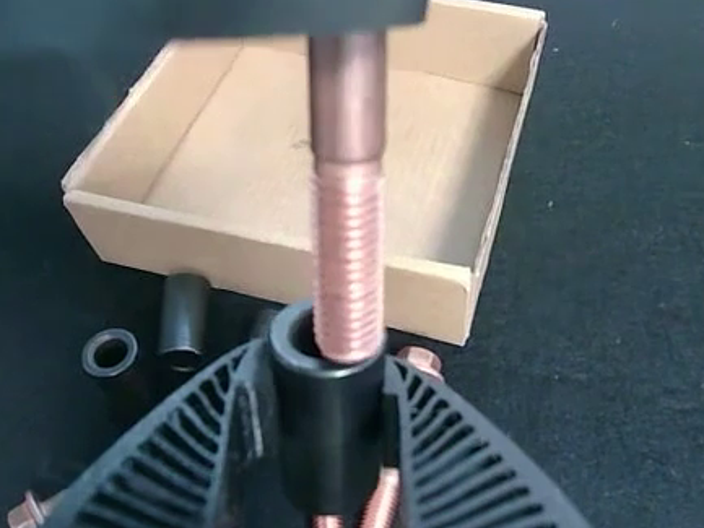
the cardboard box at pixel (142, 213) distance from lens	26.4 cm
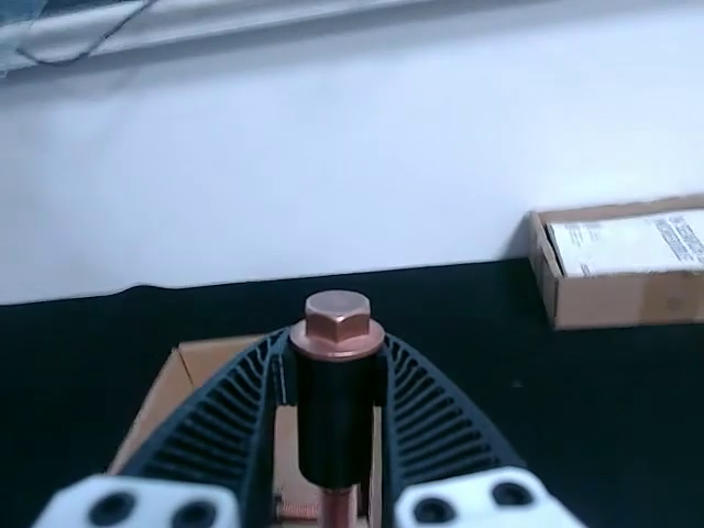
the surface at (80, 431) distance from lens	37.5 cm
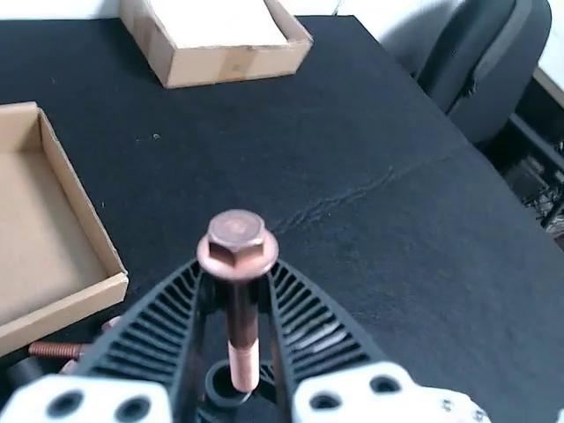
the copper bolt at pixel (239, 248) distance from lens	10.6 cm
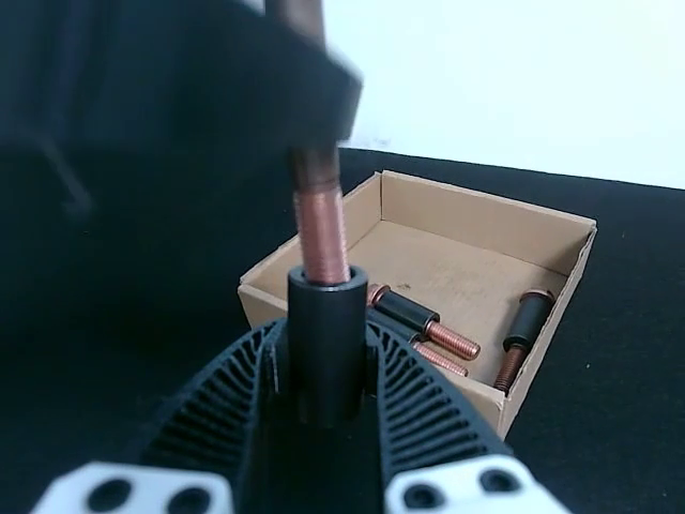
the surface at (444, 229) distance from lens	33.2 cm
